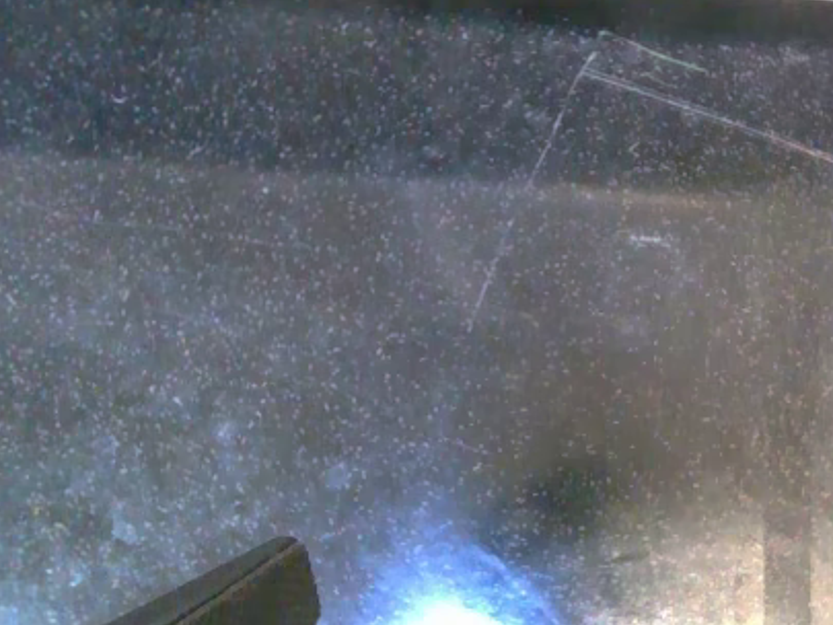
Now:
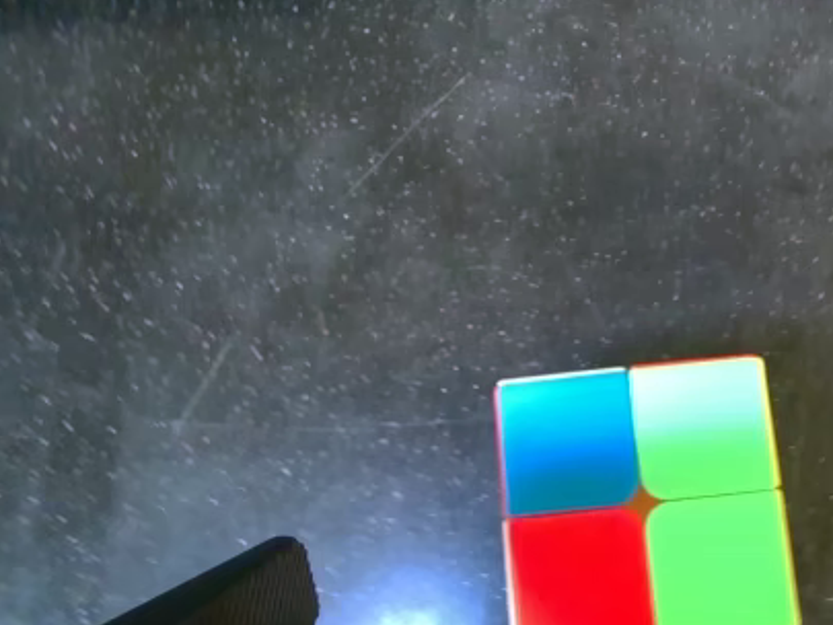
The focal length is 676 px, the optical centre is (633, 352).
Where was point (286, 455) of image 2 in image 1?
out of view
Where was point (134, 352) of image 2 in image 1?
[816, 516]
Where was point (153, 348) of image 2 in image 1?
[829, 514]
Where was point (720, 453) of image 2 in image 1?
out of view
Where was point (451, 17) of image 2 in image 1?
out of view
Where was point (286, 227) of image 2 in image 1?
out of view
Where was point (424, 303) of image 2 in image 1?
out of view
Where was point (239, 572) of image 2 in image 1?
on the gripper
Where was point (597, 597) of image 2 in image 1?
out of view
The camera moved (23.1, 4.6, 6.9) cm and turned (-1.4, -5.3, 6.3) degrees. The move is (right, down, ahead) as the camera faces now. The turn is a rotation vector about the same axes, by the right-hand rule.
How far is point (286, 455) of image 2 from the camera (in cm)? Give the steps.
Same point in image 1: out of view, so can't triangulate
Depth: about 17.2 cm
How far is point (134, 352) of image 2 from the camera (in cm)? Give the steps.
Same point in image 1: (816, 516)
Lens distortion: small
Corrected for the turn = (816, 516) rotated by (1.4, 5.3, -6.3) degrees = (900, 478)
Shift in x = 900 - 134 = 766 px
Pixels from centre = 900 - 633 = 267 px
Depth = (focal length * move right - pixels from centre * move ahead) / shift = (676 * 23.1 - 267 * 6.9) / 766 = (15615.6 - 1842.3) / 766 = 13773.3 / 766 = 18.0 cm
